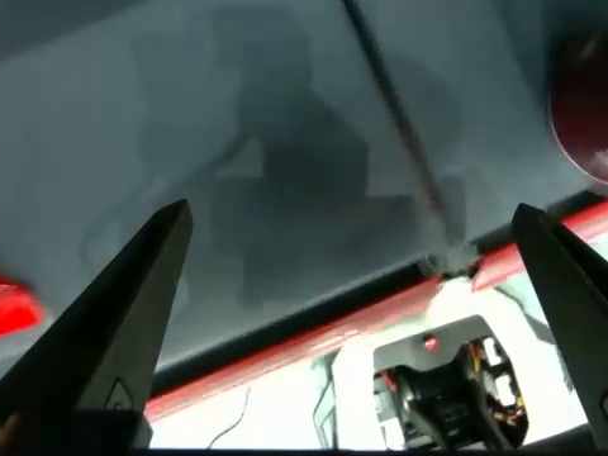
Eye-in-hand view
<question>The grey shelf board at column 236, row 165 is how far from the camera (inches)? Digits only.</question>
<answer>6.6</answer>
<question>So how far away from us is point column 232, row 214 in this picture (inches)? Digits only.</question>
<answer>6.6</answer>
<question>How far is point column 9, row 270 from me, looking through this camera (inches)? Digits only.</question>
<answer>6.7</answer>
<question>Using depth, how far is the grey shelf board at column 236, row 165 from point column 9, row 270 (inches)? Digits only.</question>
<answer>3.9</answer>
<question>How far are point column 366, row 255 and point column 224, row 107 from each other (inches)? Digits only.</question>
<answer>3.3</answer>
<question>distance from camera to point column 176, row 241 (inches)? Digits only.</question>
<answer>4.7</answer>
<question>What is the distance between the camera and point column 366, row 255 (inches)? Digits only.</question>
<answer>6.5</answer>
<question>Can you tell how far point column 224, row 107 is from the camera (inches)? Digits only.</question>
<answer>6.7</answer>
